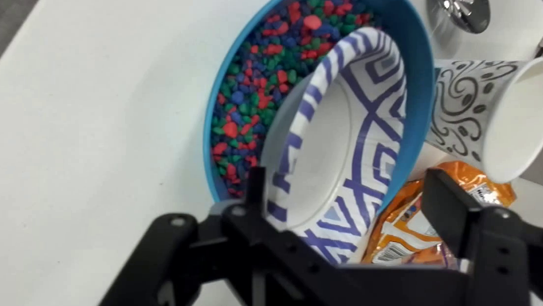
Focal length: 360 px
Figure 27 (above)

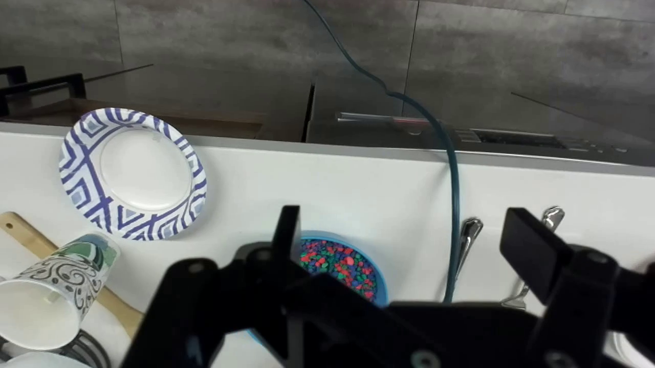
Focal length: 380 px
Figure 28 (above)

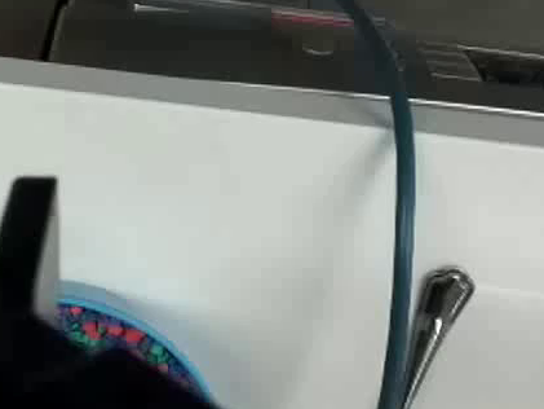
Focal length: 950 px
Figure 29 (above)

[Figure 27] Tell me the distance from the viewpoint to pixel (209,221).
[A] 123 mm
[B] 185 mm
A
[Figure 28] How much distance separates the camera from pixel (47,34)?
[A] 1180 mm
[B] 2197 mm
A
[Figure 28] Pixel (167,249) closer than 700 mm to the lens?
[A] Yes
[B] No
A
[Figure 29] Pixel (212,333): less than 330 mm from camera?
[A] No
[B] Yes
A
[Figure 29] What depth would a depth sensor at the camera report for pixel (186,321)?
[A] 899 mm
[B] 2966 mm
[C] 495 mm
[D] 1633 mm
C
